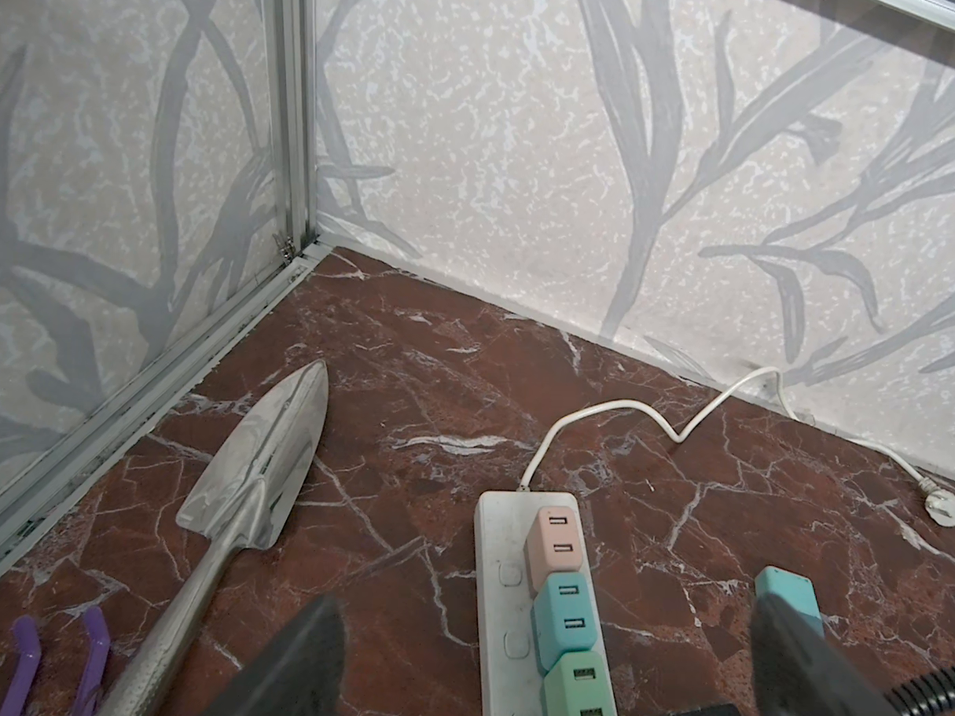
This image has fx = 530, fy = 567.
Is the separation between the teal plug @ (566, 611) and the tool tip below 0.5 meters? Return a boolean.
true
how far from the metal trowel @ (262, 478) are the gripper tips right now
Answer in a sentence.
The gap from the gripper tips to the metal trowel @ (262, 478) is around 0.352 meters.
Where do I need to move, side to side and up and down, to be pointing at the white power strip @ (499, 639)? Answer in a sentence.
To center the white power strip @ (499, 639) on the tool axis, the gripper moves 0.030 meters to the left and 0.230 meters down.
left or right of the gripper, the purple hand rake @ (6, 697)? Answer in a sentence.
Compared with the jaws, the purple hand rake @ (6, 697) is off to the left.
What forward advance puts the fingertips level with the pink plug @ (556, 539)? Answer in a sentence.
Along the tool axis, the pink plug @ (556, 539) sits beyond the tool tip by 0.185 meters.
What depth would a depth sensor at the camera report for the purple hand rake @ (6, 697)? Answer in a sentence.
The depth of the purple hand rake @ (6, 697) is 0.277 meters.
in gripper-cam coordinates, is the purple hand rake @ (6, 697) an up move or a down move? Answer in a sentence.
To line up on the purple hand rake @ (6, 697), the camera view shows the gripper should go down.
What forward advance puts the fingertips level with the white power strip @ (499, 639)? Answer in a sentence.
The approach depth from the fingertips to the white power strip @ (499, 639) is about 0.153 meters.
